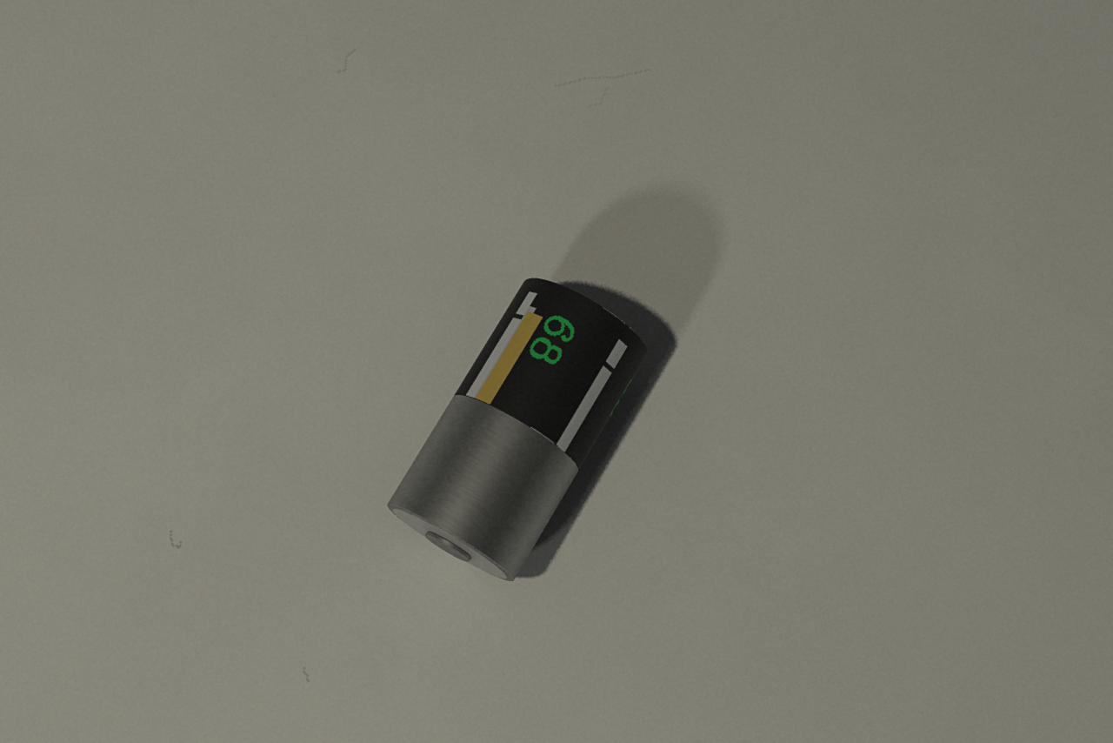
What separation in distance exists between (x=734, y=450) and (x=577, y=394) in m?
0.048

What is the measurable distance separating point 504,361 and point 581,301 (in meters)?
0.022

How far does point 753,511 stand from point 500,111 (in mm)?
116

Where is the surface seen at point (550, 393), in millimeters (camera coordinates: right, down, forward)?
(-1, 5, 404)

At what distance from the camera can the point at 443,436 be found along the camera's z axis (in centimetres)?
40.6

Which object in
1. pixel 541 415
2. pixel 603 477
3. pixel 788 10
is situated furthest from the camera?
pixel 788 10

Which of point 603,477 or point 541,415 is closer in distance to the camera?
point 541,415

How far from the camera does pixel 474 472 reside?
1.310 feet

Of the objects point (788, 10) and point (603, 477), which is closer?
point (603, 477)

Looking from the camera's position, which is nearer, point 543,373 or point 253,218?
point 543,373

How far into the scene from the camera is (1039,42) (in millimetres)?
461

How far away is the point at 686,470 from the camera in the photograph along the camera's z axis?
1.421 feet

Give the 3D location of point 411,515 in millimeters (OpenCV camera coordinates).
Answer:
(-32, 31, 402)

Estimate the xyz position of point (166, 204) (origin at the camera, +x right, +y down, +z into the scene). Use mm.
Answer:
(-95, -41, 449)

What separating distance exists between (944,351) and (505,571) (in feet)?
0.396

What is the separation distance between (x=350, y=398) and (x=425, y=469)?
41 millimetres

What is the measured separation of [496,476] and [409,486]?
2.0 cm

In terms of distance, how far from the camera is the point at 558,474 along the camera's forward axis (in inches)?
16.02

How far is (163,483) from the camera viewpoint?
43.2 cm

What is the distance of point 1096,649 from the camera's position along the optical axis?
423 millimetres

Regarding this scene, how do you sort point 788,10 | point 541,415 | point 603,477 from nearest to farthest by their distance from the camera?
point 541,415, point 603,477, point 788,10

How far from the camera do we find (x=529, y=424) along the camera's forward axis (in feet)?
1.320

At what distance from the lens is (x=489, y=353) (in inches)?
16.24
